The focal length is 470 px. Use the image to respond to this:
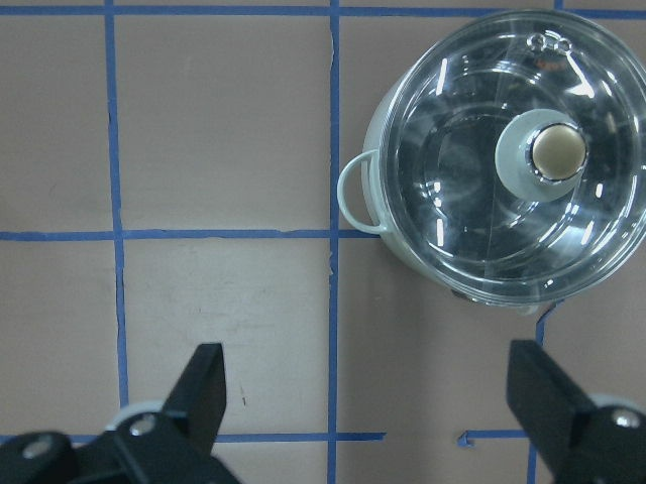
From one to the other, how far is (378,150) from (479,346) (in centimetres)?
28.1

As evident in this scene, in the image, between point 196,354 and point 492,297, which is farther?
point 492,297

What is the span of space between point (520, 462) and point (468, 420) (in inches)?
3.28

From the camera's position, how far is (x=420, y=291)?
21.16 inches

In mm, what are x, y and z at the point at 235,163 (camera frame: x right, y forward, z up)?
(-105, 517, 84)

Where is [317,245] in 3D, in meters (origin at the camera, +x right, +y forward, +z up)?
(-0.016, 0.529, -0.006)

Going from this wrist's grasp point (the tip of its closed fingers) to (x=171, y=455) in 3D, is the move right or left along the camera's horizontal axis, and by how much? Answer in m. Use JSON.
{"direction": "left", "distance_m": 0.041}

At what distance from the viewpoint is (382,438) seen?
0.555 meters

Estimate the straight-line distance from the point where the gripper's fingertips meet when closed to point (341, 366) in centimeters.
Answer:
40.0

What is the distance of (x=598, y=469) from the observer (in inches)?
3.08

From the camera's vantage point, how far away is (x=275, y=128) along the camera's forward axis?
51.5 centimetres

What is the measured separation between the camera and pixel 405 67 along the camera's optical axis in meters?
0.512

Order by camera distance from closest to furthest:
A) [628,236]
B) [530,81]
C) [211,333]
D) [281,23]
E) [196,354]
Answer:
[196,354], [628,236], [530,81], [281,23], [211,333]

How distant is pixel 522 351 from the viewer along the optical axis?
13.4 centimetres

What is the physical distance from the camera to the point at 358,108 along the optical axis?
20.27 inches

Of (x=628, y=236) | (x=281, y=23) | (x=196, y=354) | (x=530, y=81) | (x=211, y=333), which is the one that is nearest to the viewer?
(x=196, y=354)

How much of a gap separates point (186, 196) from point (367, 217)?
20.1 centimetres

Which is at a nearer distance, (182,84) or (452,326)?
(182,84)

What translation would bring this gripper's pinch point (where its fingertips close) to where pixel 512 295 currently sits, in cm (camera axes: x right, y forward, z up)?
(14.4, 24.7, -0.9)

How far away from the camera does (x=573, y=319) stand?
1.789ft

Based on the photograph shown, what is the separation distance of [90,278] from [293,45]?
34.0 cm

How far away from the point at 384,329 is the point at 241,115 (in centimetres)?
28.7

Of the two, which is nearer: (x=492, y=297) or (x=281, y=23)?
(x=492, y=297)

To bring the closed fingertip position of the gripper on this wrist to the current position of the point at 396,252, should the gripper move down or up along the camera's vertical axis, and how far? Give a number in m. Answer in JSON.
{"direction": "up", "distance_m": 0.026}

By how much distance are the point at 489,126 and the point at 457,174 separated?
53 mm

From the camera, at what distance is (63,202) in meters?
0.516

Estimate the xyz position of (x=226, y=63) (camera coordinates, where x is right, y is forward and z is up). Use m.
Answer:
(-0.112, 0.506, 0.191)
